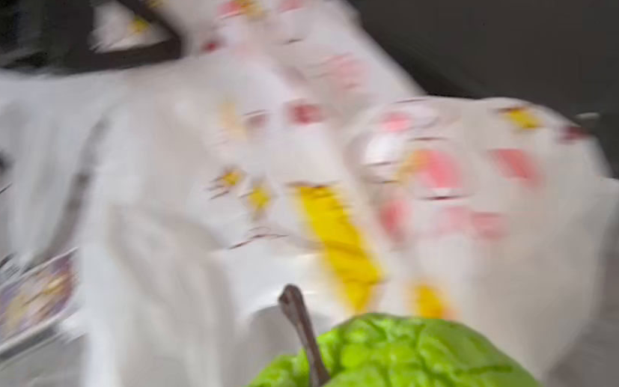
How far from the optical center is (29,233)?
486mm

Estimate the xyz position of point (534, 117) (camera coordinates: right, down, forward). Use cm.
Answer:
(10.8, -3.4, 23.2)

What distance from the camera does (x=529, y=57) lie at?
1.175ft

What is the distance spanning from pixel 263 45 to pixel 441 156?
0.154 m

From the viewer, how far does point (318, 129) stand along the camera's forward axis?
264 millimetres

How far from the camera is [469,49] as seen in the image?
38.3 cm

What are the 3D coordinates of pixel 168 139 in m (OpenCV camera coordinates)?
(-0.077, -0.027, 0.300)

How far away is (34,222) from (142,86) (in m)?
0.230

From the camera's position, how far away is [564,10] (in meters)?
0.374

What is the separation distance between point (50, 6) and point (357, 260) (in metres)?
0.178

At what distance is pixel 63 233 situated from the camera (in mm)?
482

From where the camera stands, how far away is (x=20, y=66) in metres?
0.274

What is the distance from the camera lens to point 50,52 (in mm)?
259

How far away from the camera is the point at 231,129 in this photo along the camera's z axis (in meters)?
0.292

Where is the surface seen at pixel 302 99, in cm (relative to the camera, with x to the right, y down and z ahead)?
(-0.2, -4.7, 28.2)

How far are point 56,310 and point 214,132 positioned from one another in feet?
0.703

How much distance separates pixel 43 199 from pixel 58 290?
0.302 feet

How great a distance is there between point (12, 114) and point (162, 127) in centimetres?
24.8
